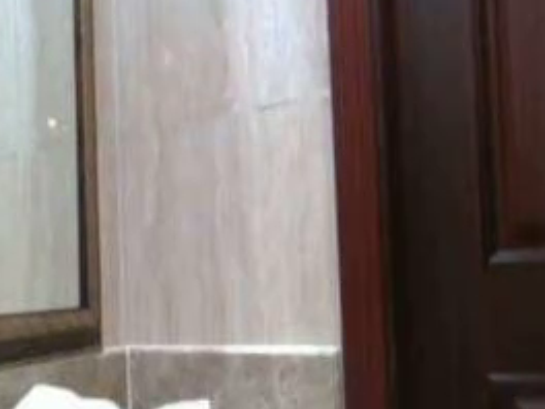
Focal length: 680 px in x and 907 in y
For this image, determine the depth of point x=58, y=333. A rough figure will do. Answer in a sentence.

I'd say 95 cm.

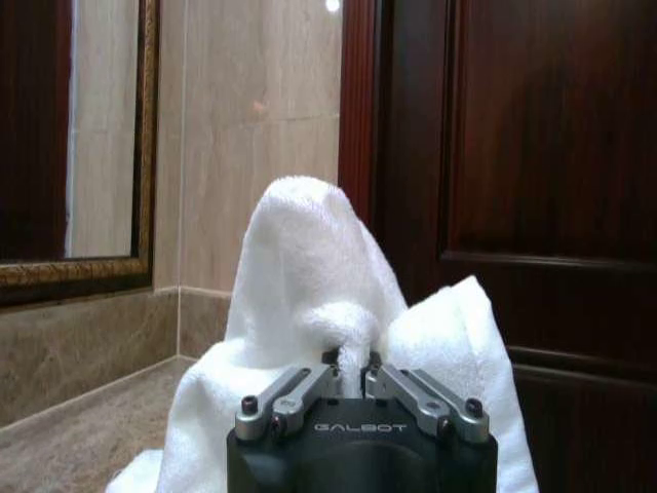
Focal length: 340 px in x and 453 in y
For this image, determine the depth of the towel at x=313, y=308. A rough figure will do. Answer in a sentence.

I'd say 21 cm.

